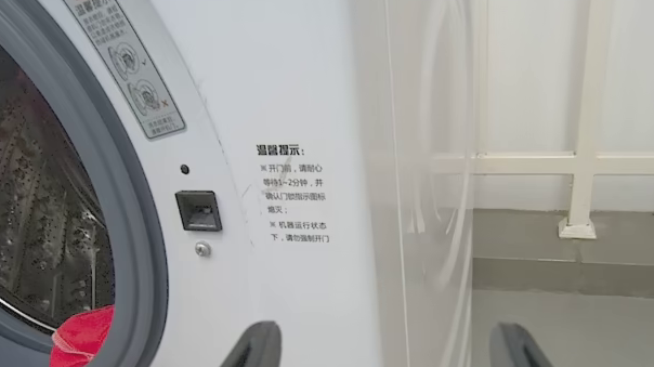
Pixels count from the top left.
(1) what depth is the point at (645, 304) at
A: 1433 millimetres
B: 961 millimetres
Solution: B
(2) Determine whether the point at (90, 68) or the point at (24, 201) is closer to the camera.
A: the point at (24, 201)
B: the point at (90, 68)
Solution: B
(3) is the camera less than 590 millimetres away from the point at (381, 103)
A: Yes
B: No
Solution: A
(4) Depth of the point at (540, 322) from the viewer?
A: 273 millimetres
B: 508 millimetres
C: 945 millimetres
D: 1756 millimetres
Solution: C
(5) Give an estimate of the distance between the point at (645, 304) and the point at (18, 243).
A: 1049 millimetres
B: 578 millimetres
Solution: A
